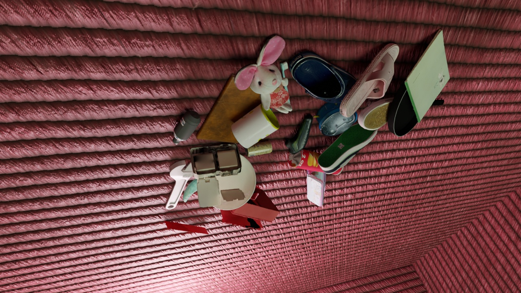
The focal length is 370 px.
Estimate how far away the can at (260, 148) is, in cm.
117.4
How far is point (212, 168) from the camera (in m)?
1.052
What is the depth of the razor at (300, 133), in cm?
117.6
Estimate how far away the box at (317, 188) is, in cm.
147.8
